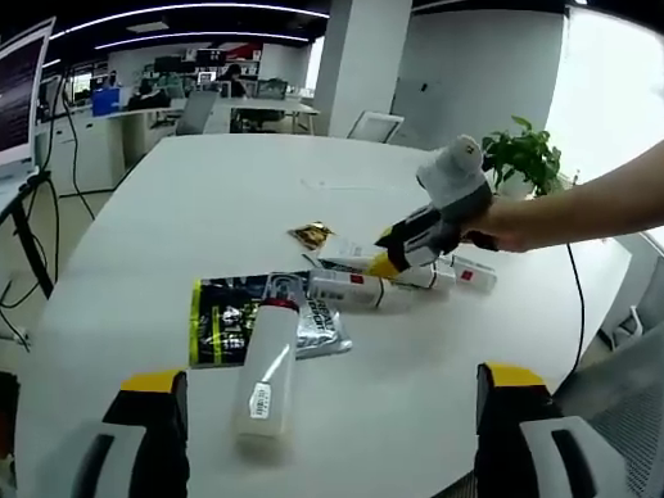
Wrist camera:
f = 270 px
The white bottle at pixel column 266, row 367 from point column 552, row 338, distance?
41 cm

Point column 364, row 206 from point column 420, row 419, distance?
43 cm

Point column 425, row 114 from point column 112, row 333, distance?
368 cm

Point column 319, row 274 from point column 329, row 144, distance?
85 cm

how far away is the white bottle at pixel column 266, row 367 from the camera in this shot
19 cm

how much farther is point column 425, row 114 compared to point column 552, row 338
276 cm

